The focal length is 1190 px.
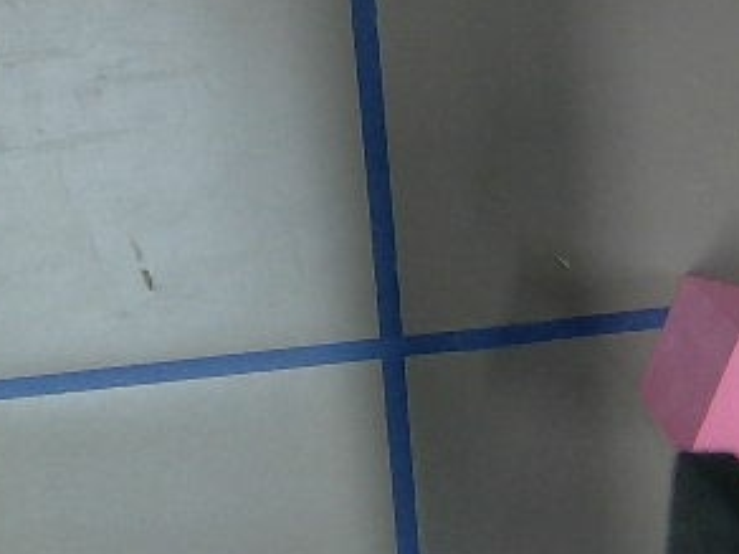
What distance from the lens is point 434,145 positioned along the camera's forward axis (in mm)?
492

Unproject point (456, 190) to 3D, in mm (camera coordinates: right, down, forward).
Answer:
(36, -36, 501)

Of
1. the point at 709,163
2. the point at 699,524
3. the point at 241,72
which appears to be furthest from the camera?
the point at 709,163

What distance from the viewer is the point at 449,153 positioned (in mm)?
494

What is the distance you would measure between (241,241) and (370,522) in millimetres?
150

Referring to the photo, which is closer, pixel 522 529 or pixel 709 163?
pixel 709 163

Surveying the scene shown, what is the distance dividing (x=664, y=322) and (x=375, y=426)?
5.23 inches

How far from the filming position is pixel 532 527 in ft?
1.858

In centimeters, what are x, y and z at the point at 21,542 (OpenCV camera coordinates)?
(-16.1, 12.3, 54.4)

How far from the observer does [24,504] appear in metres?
0.537

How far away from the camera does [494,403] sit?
0.540 metres

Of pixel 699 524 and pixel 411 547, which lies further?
pixel 411 547

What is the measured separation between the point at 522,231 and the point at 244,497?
6.86 inches

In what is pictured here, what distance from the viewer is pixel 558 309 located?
0.526 m

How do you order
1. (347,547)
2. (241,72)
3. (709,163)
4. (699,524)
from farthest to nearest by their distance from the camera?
(347,547) > (709,163) > (241,72) > (699,524)

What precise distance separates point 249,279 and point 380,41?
116 millimetres

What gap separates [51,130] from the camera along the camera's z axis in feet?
1.551

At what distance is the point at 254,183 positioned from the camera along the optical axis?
1.608ft

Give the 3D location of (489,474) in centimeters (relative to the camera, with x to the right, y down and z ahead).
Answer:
(5.3, 8.9, 55.4)

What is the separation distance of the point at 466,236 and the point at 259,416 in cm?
12.2

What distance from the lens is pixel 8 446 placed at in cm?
52.5

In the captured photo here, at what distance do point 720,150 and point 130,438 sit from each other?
0.281 meters
